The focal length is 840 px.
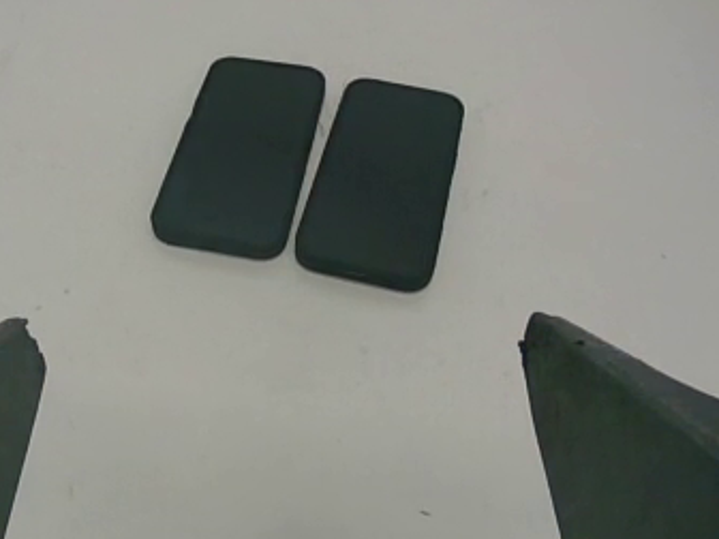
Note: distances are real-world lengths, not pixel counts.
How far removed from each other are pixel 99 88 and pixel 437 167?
21.8cm

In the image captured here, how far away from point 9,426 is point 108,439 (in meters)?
0.26

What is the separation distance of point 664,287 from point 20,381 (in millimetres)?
390

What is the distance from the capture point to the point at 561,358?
132 mm

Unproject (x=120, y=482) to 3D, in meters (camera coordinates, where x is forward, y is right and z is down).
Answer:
(0.364, -0.105, 0.094)

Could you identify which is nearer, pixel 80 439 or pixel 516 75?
pixel 80 439

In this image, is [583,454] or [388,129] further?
[388,129]

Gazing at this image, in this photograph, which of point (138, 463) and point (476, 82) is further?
point (476, 82)

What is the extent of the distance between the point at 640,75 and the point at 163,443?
1.294ft

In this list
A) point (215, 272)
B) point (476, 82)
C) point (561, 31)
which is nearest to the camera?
point (215, 272)

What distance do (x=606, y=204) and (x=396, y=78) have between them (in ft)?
0.51

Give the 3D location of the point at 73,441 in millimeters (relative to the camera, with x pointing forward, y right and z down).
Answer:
(372, -130, 78)

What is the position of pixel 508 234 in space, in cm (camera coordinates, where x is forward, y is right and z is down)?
(47.2, 8.2, -2.0)

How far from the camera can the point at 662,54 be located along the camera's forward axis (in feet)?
1.91

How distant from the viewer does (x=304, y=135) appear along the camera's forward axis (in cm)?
49.0

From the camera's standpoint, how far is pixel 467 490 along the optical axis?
379 mm

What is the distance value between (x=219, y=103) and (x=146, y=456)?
0.23 metres

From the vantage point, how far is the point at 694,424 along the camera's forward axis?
0.10 meters

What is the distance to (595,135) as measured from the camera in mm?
527

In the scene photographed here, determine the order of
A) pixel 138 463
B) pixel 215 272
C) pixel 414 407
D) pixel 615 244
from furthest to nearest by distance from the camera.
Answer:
pixel 615 244 → pixel 215 272 → pixel 414 407 → pixel 138 463

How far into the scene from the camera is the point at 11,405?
0.13m

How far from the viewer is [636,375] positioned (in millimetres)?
114

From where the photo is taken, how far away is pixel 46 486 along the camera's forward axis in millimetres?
358
